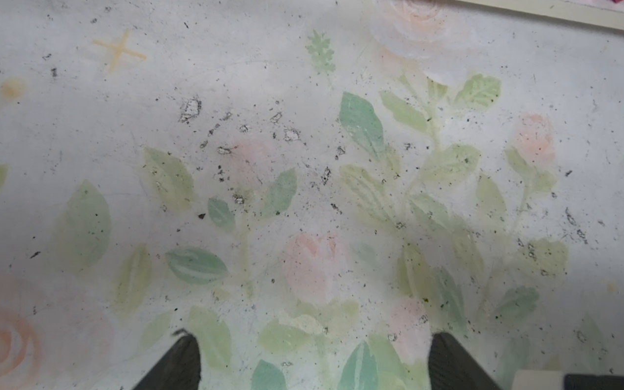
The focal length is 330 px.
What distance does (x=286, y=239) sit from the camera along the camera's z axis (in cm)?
22.4

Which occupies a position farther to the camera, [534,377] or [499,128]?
[499,128]

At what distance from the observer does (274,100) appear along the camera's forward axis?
23.6 cm

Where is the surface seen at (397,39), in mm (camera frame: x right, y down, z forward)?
(72, -124, 269)

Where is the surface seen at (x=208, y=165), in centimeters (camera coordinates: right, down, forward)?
(-6.8, -1.9, 21.9)

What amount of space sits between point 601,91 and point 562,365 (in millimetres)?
242

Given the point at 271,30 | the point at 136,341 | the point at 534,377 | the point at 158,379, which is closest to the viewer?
the point at 158,379

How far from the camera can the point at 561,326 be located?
261 mm

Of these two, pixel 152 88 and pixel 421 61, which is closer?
pixel 152 88

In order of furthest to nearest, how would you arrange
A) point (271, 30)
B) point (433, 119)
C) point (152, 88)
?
point (433, 119) → point (271, 30) → point (152, 88)

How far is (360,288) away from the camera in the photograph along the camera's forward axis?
23.0cm

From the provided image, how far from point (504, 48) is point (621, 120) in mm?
139

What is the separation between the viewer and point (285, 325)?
0.707 ft

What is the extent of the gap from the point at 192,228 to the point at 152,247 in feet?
0.080

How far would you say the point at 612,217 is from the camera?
290 millimetres

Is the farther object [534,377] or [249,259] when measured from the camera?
[249,259]

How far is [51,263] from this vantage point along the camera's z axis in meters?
0.192

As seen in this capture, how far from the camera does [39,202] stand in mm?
195

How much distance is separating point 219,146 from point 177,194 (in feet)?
0.130

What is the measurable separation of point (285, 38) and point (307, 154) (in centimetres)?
8.7

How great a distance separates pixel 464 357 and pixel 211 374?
164 mm

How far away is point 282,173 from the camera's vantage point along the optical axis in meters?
0.230

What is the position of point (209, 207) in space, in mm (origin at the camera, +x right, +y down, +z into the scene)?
(-66, 7, 216)
